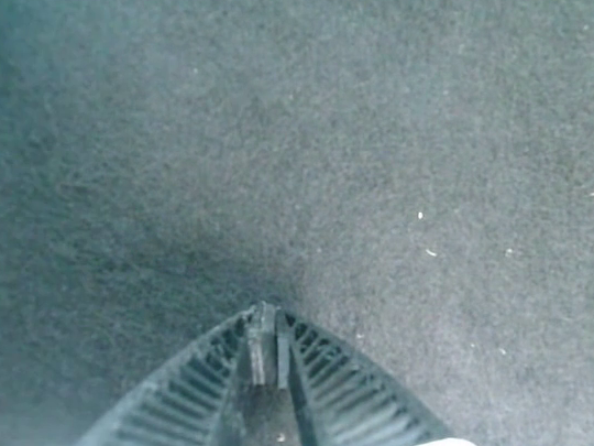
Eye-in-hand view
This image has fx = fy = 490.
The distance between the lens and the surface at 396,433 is 8.9 centimetres.
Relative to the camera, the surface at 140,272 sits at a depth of 12.8 centimetres.
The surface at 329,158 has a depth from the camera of 12.1 centimetres.
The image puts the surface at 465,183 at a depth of 13.0 centimetres.
